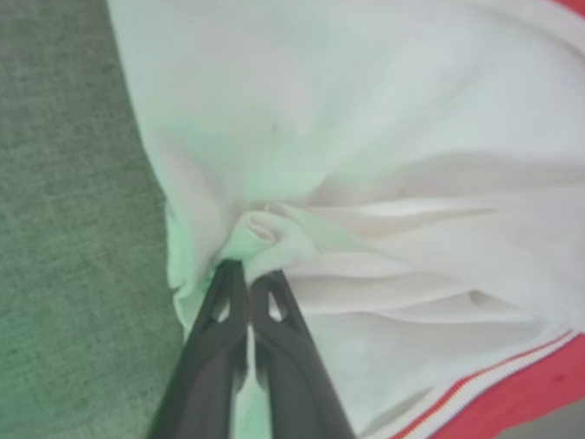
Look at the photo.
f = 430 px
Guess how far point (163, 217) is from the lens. It's 0.099 m away.
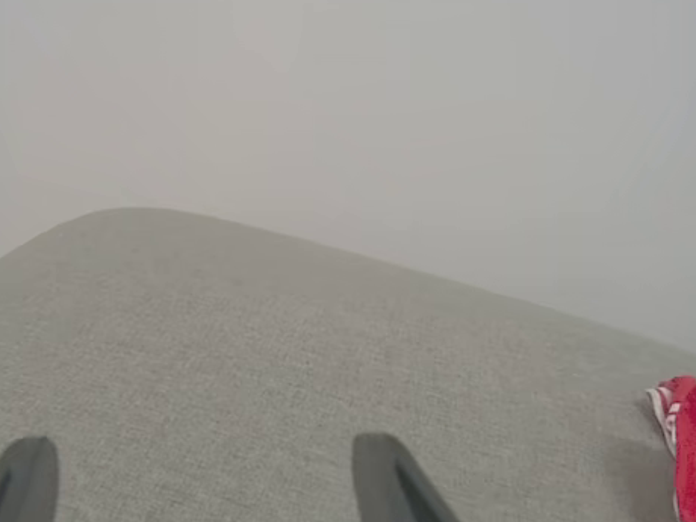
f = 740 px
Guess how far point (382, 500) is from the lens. It's 0.090 m away.
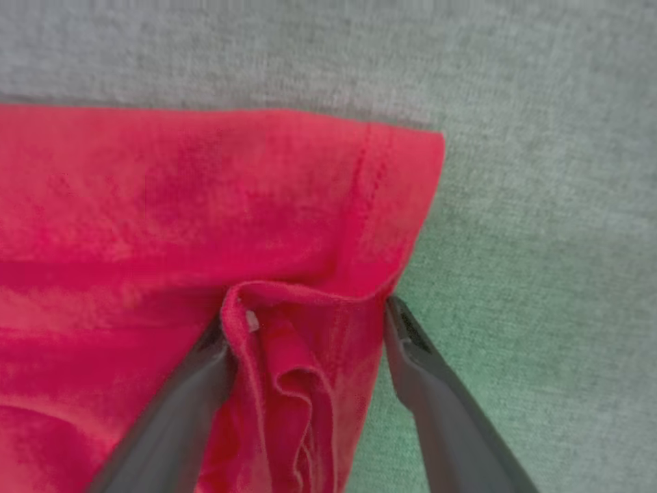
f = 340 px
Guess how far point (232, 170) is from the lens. It's 0.079 m away.
